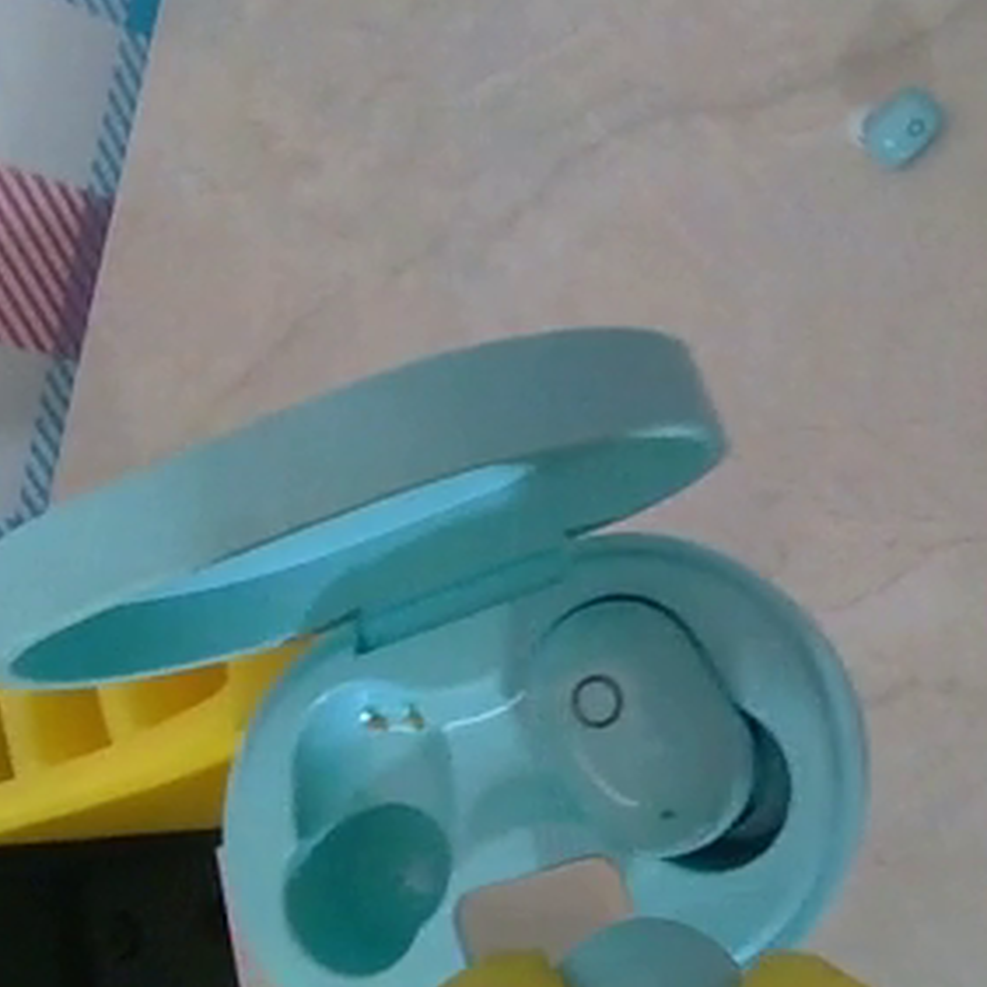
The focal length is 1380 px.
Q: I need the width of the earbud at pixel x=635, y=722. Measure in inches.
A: About 0.6 inches across.
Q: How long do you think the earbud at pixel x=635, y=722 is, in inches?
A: Around 0.8 inches long.
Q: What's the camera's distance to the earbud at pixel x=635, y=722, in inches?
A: Roughly 4.2 inches from the viewpoint.
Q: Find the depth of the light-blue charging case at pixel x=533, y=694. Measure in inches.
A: About 4.5 inches from the camera.
